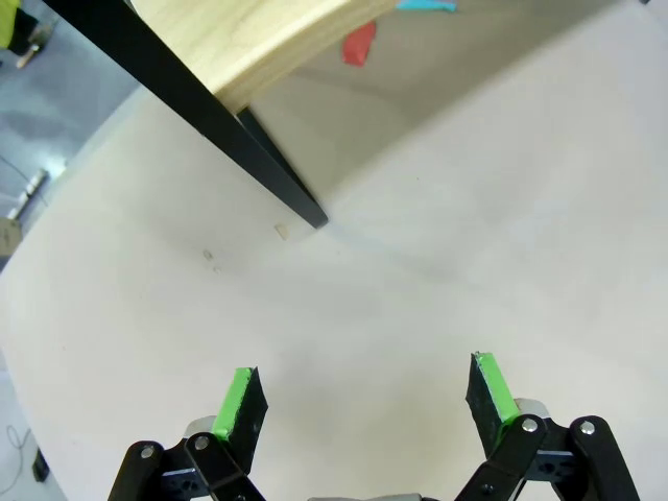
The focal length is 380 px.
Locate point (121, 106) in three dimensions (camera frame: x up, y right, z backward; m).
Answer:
(0.687, -0.994, -1.445)

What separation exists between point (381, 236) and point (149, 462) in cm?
19.4

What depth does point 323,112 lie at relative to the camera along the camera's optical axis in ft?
0.873

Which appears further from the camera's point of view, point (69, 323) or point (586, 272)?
point (69, 323)

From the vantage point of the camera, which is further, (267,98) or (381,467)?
(267,98)

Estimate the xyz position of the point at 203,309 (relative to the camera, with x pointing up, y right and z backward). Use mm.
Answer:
(-38, -99, -263)

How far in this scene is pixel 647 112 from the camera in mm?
217

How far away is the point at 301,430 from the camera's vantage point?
0.239 metres

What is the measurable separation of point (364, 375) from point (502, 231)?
13.0cm

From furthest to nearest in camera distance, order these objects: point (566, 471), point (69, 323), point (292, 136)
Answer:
point (69, 323), point (292, 136), point (566, 471)

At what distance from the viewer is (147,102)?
0.992ft

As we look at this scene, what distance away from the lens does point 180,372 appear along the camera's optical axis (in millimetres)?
260

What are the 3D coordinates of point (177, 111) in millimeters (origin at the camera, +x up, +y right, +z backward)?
(41, -45, -94)

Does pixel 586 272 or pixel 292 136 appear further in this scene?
pixel 292 136

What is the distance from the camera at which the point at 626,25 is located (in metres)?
0.226

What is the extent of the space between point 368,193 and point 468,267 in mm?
82

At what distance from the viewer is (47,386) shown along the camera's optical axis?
287 millimetres

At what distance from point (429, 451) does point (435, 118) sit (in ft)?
0.745

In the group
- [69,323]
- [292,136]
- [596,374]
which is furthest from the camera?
[69,323]

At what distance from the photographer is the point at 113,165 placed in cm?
30.0

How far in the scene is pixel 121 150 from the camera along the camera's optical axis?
300 mm

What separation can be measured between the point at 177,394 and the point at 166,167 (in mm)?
182
